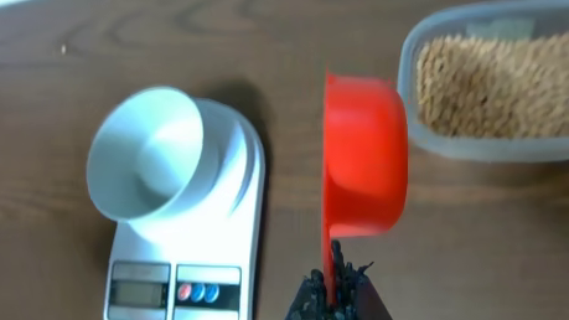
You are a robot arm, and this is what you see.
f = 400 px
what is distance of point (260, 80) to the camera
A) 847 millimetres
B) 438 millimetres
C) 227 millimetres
B) 438 millimetres
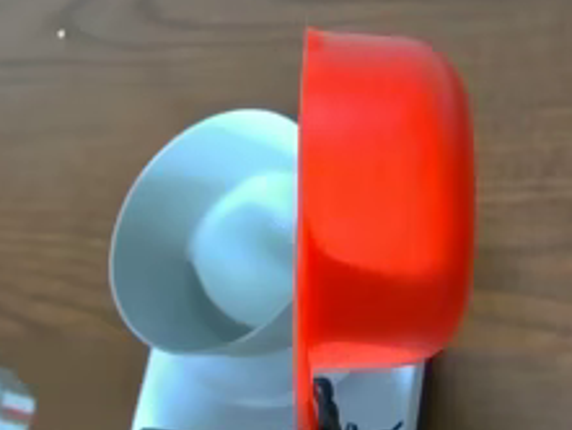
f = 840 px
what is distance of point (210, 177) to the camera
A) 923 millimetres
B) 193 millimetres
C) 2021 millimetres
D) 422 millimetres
D) 422 millimetres
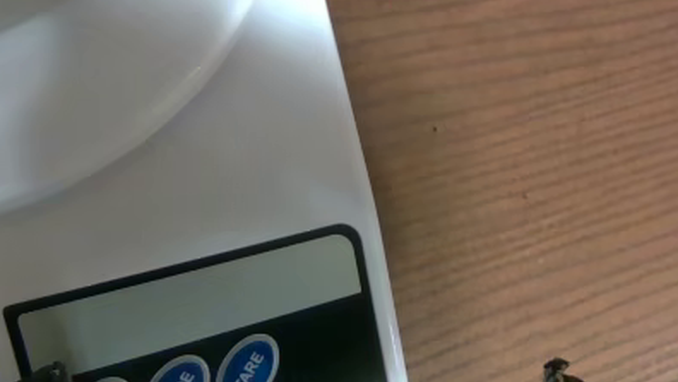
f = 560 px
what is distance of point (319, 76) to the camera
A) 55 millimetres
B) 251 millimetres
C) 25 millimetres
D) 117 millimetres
D) 117 millimetres
